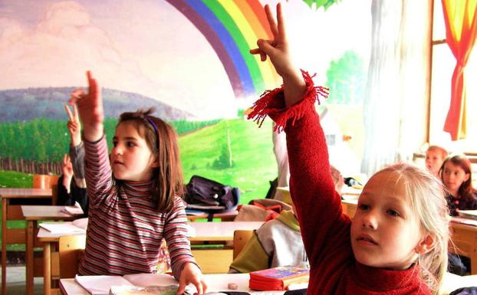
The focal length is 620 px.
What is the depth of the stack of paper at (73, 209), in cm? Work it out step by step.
Edges: (61, 211), (79, 204)
True span: about 13.0 cm
Span in the image = sqrt((79 - 61)^2 + (211 - 204)^2) = 19 px
Depth = focal length * true span / span in the image = 620 * 13.0 / 19 = 424.2 cm
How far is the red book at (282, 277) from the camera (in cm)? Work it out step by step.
Edges: (249, 279), (308, 278)
True span: about 18.6 cm
Span in the image = sqrt((308 - 249)^2 + (279 - 278)^2) = 59 px
Depth = focal length * true span / span in the image = 620 * 18.6 / 59 = 195.5 cm
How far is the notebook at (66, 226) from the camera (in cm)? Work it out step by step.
Edges: (38, 225), (87, 220)
True span: about 26.3 cm
Span in the image = sqrt((87 - 38)^2 + (225 - 220)^2) = 49 px
Depth = focal length * true span / span in the image = 620 * 26.3 / 49 = 332.8 cm
